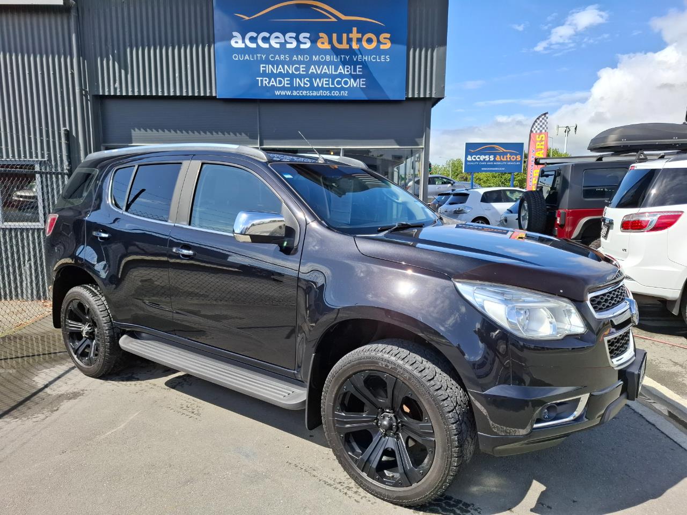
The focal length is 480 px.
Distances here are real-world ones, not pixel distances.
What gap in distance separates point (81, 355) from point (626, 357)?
4341 mm

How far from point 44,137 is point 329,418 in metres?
8.03

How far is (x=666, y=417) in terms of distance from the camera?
11.6 ft

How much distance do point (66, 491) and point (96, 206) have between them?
7.62ft

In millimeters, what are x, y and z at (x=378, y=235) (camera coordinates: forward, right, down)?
(2855, 208, -131)

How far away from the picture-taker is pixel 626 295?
2734 millimetres

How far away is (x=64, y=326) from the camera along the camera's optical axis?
442 cm

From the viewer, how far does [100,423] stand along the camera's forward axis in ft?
11.4

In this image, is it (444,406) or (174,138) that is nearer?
(444,406)

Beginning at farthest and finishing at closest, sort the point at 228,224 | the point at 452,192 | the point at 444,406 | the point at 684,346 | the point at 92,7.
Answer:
the point at 452,192 > the point at 92,7 > the point at 684,346 > the point at 228,224 > the point at 444,406

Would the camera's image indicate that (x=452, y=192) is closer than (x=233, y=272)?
No

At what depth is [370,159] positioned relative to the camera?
8.68 m

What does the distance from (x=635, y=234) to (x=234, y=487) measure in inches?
189

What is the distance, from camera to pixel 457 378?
2361 millimetres

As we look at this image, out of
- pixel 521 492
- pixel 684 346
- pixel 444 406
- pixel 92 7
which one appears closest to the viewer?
pixel 444 406

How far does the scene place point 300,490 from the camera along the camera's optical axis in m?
2.69

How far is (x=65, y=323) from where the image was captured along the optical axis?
439 centimetres

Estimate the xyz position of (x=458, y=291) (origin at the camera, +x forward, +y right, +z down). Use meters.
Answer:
(2.28, 0.55, 0.16)

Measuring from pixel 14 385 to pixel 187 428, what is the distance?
1.99 m

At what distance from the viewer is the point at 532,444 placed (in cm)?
226

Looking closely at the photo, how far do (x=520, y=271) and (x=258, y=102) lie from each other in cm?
723

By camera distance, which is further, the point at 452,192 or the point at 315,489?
the point at 452,192

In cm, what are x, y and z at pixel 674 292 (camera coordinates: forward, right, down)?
(494, 344, 36)
